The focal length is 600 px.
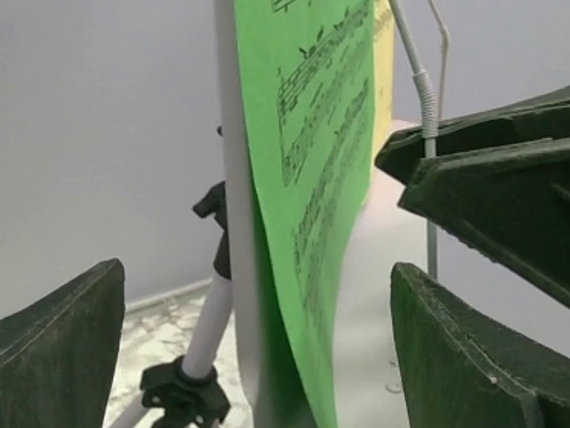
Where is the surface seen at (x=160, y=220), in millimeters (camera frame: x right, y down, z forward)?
(-176, 8, 846)

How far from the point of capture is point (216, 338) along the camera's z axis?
38.5 centimetres

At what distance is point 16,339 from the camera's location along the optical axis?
0.095 metres

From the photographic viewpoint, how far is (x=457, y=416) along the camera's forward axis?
95 mm

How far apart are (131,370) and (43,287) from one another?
15.6cm

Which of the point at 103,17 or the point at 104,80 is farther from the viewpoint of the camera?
the point at 104,80

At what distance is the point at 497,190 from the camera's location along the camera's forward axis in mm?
147

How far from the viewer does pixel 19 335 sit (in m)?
0.097

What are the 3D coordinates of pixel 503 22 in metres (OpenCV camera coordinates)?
(0.247, -0.216, 0.671)

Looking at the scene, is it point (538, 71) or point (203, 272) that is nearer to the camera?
point (538, 71)

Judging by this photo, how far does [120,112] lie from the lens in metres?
0.688

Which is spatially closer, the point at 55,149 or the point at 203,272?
the point at 55,149

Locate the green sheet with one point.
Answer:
[310, 132]

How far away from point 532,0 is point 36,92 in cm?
53.7

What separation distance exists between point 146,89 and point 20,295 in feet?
0.984

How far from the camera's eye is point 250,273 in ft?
0.414

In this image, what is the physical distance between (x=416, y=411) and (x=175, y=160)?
2.322 feet

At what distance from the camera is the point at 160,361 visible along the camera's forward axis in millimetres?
821
